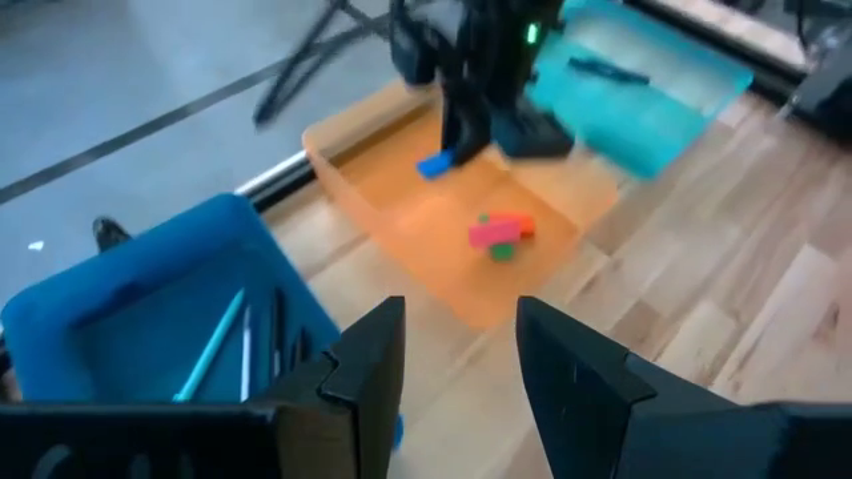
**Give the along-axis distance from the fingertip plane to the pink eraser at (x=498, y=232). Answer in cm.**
Roughly 30.1 cm ahead of the tips.

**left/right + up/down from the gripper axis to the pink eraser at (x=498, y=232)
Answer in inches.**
It's 2.2 in to the right and 3.0 in down.

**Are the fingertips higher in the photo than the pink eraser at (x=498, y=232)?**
No.

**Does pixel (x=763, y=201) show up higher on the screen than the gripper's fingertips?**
Yes.

